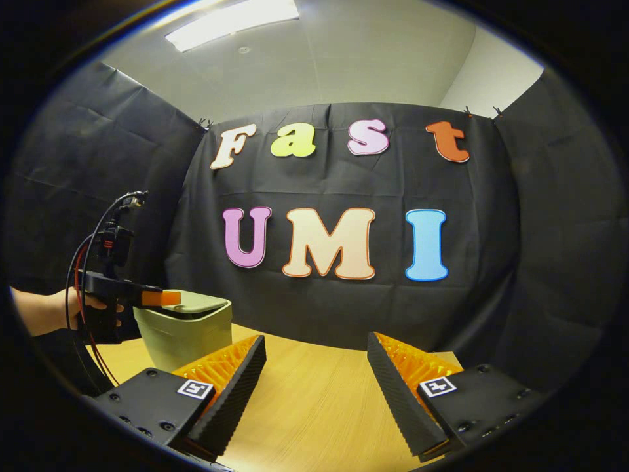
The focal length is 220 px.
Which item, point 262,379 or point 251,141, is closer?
point 262,379

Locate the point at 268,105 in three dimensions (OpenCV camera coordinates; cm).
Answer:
(-55.4, -177.5, 204.6)

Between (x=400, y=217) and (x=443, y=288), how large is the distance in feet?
1.12

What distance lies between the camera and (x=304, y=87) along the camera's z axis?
1774mm

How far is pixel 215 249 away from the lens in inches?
36.45

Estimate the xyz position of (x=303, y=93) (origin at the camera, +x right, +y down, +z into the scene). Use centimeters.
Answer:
(-14.0, -183.5, 187.8)

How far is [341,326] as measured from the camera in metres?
0.73

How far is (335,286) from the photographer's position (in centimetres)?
76.0

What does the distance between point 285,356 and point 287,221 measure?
0.60 metres

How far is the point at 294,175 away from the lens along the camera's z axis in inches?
36.30

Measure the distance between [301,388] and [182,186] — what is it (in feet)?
4.33

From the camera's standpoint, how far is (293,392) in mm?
413

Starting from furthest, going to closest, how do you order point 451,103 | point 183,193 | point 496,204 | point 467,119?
point 451,103 → point 183,193 → point 467,119 → point 496,204

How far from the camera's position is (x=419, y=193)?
74.7 centimetres

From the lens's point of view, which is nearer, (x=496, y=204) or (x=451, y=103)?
(x=496, y=204)

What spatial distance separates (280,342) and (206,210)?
0.81 meters

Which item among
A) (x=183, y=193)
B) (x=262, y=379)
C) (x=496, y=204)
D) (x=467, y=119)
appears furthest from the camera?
(x=183, y=193)

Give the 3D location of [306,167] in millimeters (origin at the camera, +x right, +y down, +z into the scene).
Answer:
(-35, -355, 919)

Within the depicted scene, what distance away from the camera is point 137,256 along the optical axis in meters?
0.78

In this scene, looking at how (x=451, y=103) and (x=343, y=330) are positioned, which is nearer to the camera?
(x=343, y=330)

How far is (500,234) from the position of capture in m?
0.59

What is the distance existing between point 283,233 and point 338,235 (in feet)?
0.74

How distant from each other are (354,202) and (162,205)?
40.38 inches
